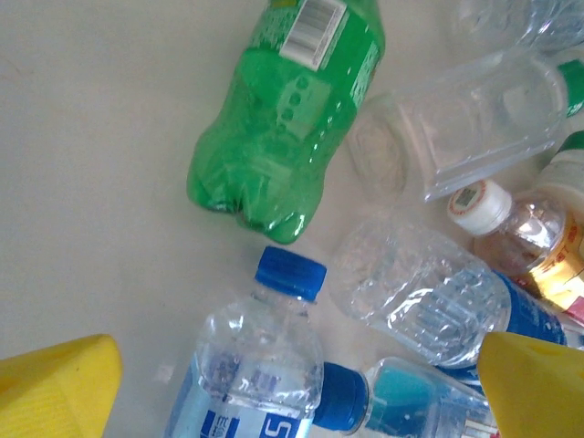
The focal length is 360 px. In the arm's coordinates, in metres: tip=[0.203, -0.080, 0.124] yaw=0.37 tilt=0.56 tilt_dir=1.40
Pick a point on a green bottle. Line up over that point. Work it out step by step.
Green bottle: at (305, 68)
Going straight down, the gripper lands at: (238, 287)
Error right in the picture ≈ 0.019 m
Error up in the picture ≈ 0.095 m
Picture right, in the arm's axes = (cos(yaw), sin(yaw)) = (cos(0.37), sin(0.37)) = (0.932, 0.362)
Picture up, in the arm's axes = (-sin(yaw), cos(yaw)) = (-0.362, 0.932)
Move = error right × picture right + error up × picture up = 0.019 × (0.932, 0.362) + 0.095 × (-0.362, 0.932) = (-0.017, 0.095) m
New position = tip + move = (0.203, -0.080) + (-0.017, 0.095) = (0.186, 0.015) m
Length of the move = √((-0.017)² + 0.095²) = 0.097 m
Lined up to begin with (within 0.02 m)? 0.097 ≥ 0.02, so no
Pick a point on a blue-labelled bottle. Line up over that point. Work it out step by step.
Blue-labelled bottle: at (252, 383)
Going straight down, the gripper lands at: (238, 287)
Error right in the picture ≈ -0.001 m
Error up in the picture ≈ -0.033 m
Picture right, in the arm's axes = (cos(yaw), sin(yaw)) = (cos(0.37), sin(0.37)) = (0.932, 0.362)
Picture up, in the arm's axes = (-sin(yaw), cos(yaw)) = (-0.362, 0.932)
Move = error right × picture right + error up × picture up = -0.001 × (0.932, 0.362) + (-0.033) × (-0.362, 0.932) = (0.011, -0.031) m
New position = tip + move = (0.203, -0.080) + (0.011, -0.031) = (0.214, -0.111) m
Length of the move = √(0.011² + (-0.031)²) = 0.033 m
Lined up to begin with (within 0.02 m)? 0.033 ≥ 0.02, so no
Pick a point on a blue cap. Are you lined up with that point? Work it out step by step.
Blue cap: at (285, 271)
Going straight down, the gripper lands at: (238, 287)
Error right in the picture ≈ 0.016 m
Error up in the picture ≈ 0.012 m
Picture right, in the arm's axes = (cos(yaw), sin(yaw)) = (cos(0.37), sin(0.37)) = (0.932, 0.362)
Picture up, in the arm's axes = (-sin(yaw), cos(yaw)) = (-0.362, 0.932)
Move = error right × picture right + error up × picture up = 0.016 × (0.932, 0.362) + 0.012 × (-0.362, 0.932) = (0.011, 0.017) m
New position = tip + move = (0.203, -0.080) + (0.011, 0.017) = (0.214, -0.063) m
Length of the move = √(0.011² + 0.017²) = 0.02025 m
Lined up (within 0.02 m)? 0.02025 ≥ 0.02, so no
